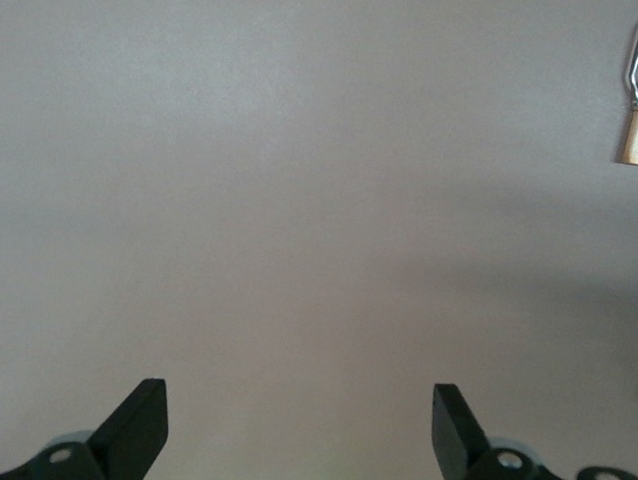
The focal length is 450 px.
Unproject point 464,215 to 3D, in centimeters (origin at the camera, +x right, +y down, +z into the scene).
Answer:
(17.8, -3.0, 54.8)

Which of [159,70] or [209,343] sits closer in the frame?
[159,70]

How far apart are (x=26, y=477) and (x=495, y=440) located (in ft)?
2.082

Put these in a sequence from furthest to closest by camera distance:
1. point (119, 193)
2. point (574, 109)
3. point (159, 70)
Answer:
point (119, 193) → point (159, 70) → point (574, 109)

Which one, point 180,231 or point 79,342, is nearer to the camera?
point 180,231

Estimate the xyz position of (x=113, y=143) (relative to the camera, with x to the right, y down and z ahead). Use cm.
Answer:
(-25.6, -12.1, 56.6)

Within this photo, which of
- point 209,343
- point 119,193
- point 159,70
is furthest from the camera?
point 209,343

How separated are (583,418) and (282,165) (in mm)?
521

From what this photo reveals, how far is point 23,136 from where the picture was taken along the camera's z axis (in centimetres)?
57.5

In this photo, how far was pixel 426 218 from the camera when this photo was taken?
55.3 cm

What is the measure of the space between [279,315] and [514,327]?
30.6 centimetres

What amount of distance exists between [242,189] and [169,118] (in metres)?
0.122

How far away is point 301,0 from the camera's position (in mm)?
507

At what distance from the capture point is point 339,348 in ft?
1.985

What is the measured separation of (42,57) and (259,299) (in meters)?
0.397

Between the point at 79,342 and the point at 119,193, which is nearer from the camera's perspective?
the point at 119,193

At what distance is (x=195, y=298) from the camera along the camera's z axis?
60.7 centimetres

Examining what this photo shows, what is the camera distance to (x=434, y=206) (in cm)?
54.8

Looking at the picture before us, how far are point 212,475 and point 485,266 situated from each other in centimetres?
49.7

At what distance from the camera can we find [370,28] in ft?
1.663

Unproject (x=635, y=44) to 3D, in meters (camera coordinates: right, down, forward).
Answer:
(0.347, -0.214, 0.482)

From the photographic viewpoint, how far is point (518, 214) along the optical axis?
54.1 centimetres

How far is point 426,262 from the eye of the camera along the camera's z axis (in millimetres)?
566
